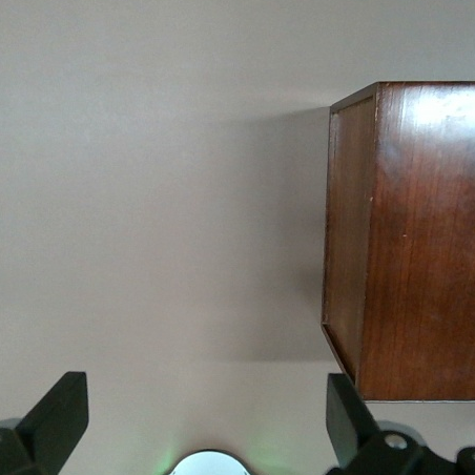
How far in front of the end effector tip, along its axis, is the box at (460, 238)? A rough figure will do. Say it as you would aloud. twenty-six centimetres
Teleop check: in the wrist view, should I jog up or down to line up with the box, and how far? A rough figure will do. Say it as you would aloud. four centimetres up
